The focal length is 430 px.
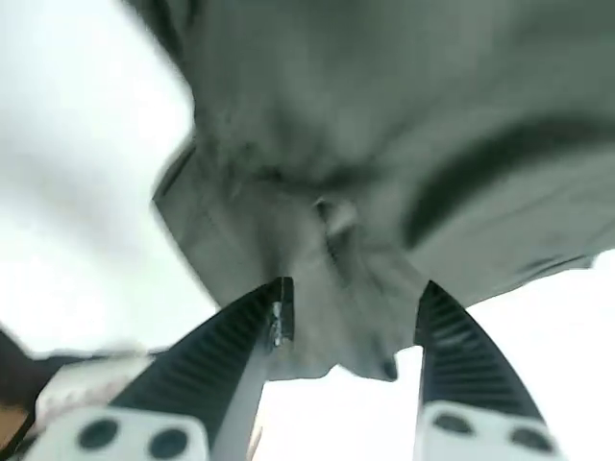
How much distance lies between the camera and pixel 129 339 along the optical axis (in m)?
0.214

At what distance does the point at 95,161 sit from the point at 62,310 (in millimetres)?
79

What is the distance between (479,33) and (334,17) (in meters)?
0.051

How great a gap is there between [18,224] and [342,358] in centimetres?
16.1

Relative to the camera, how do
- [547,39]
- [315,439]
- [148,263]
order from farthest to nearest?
[315,439]
[148,263]
[547,39]

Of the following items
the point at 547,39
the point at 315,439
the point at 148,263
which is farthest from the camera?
the point at 315,439

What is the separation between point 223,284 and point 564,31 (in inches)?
6.68

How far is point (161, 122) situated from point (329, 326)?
0.387ft

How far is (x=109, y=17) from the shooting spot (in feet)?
0.505

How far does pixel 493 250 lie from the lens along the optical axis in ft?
0.620

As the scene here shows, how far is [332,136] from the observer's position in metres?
0.172

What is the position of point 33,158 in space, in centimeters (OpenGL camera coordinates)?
(-11.6, 2.9, -17.7)

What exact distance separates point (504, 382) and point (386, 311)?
11.7 centimetres

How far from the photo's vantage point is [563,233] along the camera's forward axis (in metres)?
0.184

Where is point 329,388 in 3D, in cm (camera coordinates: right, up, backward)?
(0.6, -8.3, -22.8)

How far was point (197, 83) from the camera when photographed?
16.3 centimetres

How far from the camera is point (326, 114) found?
0.551 feet

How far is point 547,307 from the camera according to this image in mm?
204

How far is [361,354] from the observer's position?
218 mm

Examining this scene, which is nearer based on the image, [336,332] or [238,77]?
[238,77]

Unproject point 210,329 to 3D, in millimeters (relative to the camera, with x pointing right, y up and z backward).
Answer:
(-26, -24, -106)

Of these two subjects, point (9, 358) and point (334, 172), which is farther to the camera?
point (9, 358)

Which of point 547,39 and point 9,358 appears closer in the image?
point 547,39
